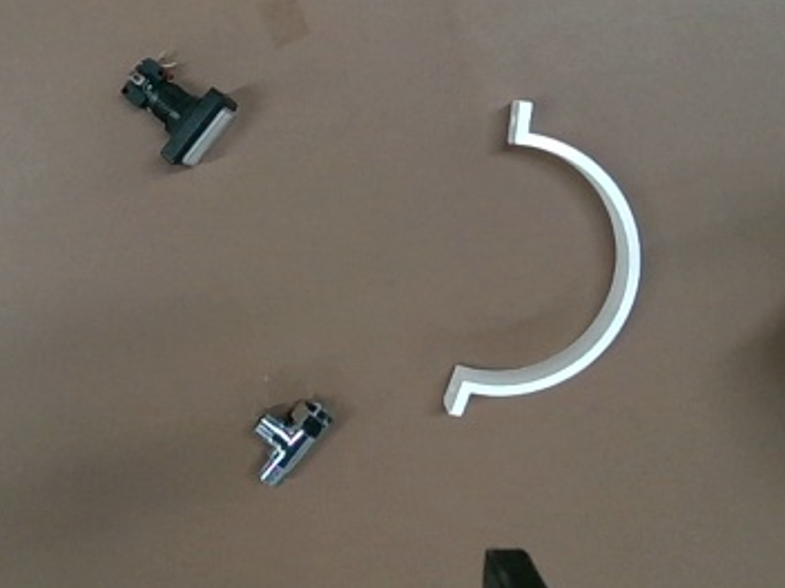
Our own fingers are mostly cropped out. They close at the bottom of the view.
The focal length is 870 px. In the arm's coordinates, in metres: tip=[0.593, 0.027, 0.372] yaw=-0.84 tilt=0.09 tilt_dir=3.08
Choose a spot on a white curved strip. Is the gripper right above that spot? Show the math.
White curved strip: at (531, 379)
Going straight down, the gripper lands at: (311, 252)
Offset right in the picture: about 0.135 m
Offset up in the picture: about -0.079 m
Picture right, in the arm's axes = (cos(yaw), sin(yaw)) = (cos(-0.84), sin(-0.84)) = (0.667, -0.745)
Picture up, in the arm's axes = (-sin(yaw), cos(yaw)) = (0.745, 0.667)
Move = offset right * picture right + offset up * picture up = 0.135 * (0.667, -0.745) + (-0.079) * (0.745, 0.667) = (0.031, -0.153) m
Target = tip + move = (0.593, 0.027) + (0.031, -0.153) = (0.624, -0.126) m
Distance to move = sqrt(0.031^2 + (-0.153)^2) = 0.156 m
Lined up (within 0.02 m)? 0.156 >= 0.02, so no
